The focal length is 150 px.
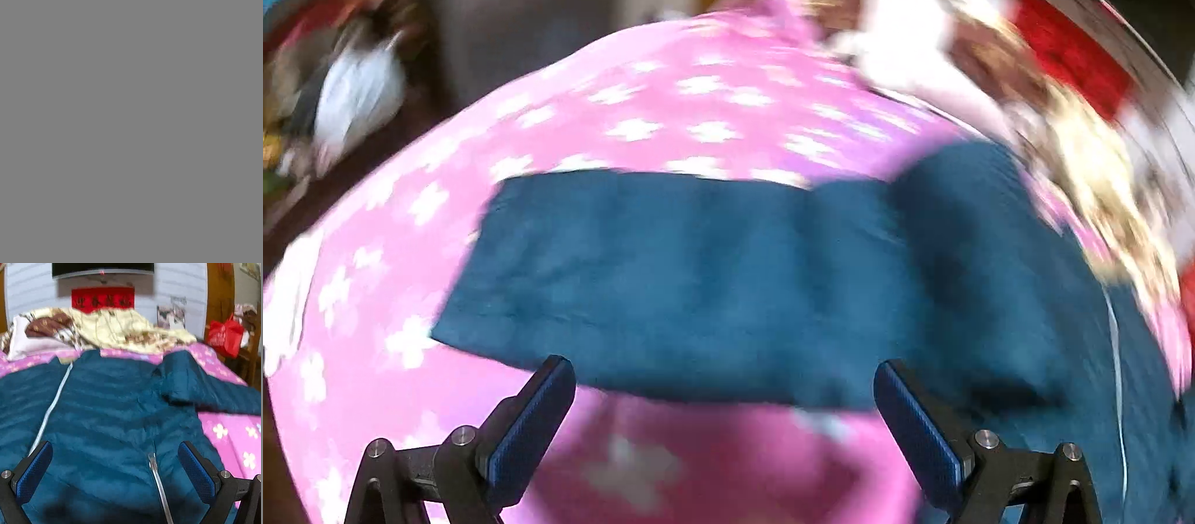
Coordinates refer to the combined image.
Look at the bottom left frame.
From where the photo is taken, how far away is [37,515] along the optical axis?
0.096 m

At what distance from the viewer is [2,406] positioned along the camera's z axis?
0.269m

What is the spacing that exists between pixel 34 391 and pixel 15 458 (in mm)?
217

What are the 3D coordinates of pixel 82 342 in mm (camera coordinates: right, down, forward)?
(-259, -286, 761)

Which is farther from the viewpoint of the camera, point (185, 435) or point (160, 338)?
point (160, 338)

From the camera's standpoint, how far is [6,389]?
1.079 ft

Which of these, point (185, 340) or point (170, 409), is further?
point (185, 340)

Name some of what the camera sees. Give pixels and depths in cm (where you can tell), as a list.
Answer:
- large teal quilted jacket (107, 411): 27.1 cm
- pink flowered sheet (256, 445)
- pale pillow (25, 341): 63.7 cm
- pocket zipper (154, 467): 18.2 cm
- red bag (225, 337): 92.2 cm

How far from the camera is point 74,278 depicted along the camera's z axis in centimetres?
85.6

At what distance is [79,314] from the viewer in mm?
912

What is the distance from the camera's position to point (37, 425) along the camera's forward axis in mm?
228

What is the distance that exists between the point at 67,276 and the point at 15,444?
113.1cm

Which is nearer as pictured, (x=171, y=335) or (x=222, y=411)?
(x=222, y=411)

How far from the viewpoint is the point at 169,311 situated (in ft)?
3.550

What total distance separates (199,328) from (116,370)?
114.6 cm

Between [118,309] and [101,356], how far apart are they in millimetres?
735

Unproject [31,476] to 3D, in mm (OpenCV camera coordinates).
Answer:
(-58, 50, 64)

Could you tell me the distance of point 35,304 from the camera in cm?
90.6
